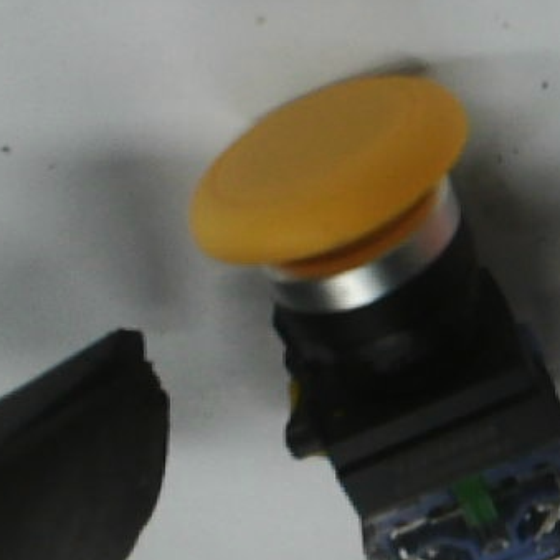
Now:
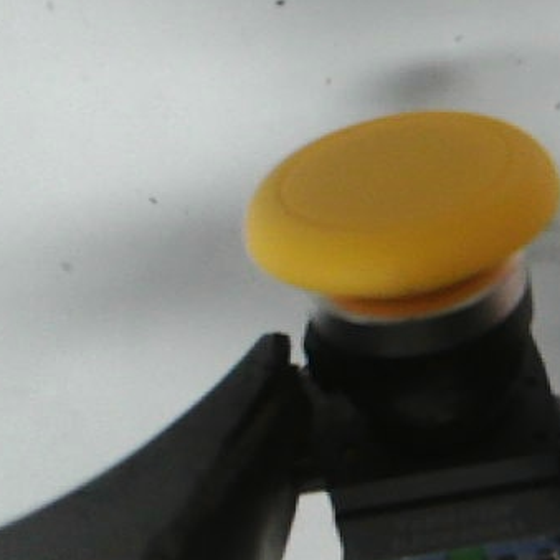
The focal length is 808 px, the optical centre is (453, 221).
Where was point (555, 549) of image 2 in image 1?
moved
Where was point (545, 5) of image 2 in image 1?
out of view
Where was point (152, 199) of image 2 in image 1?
[10, 153]
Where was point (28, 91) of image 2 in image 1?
out of view
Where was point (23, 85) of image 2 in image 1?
out of view
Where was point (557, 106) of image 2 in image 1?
[544, 87]
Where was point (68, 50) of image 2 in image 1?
out of view
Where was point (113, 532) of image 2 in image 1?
on the gripper
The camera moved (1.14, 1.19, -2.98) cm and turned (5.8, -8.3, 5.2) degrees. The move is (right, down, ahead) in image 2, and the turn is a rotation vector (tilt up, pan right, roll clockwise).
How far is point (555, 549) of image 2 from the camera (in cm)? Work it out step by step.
Same point in image 1: it moved, so can't triangulate
Depth by eye: about 11.2 cm
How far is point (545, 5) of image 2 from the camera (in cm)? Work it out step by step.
Same point in image 1: out of view, so can't triangulate
Depth by eye: about 15.0 cm
